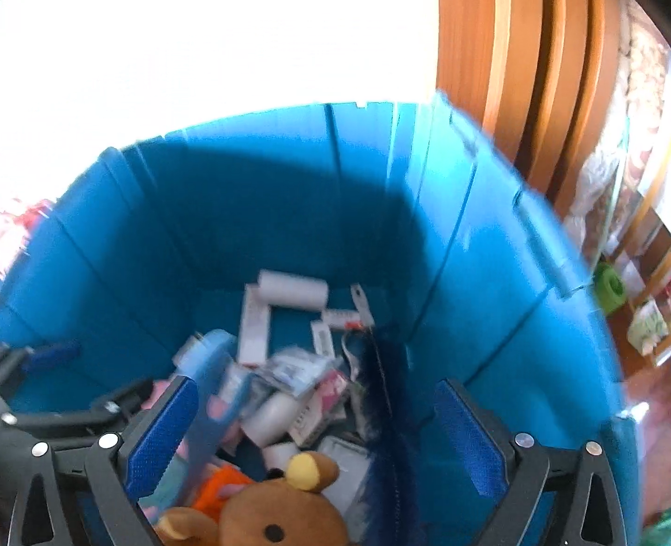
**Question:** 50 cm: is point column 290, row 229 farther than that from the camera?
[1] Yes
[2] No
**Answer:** [2]

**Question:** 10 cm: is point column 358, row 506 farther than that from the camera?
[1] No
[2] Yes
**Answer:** [2]

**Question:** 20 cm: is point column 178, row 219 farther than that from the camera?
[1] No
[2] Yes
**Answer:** [2]

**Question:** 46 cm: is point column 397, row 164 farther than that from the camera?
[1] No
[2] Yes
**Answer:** [1]

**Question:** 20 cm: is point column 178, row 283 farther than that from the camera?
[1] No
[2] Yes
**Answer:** [2]

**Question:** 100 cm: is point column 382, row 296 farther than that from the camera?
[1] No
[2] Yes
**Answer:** [1]

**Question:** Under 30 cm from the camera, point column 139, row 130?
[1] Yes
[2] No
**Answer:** [2]

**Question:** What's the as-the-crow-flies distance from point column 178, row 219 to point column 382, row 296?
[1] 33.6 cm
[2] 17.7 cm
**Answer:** [1]

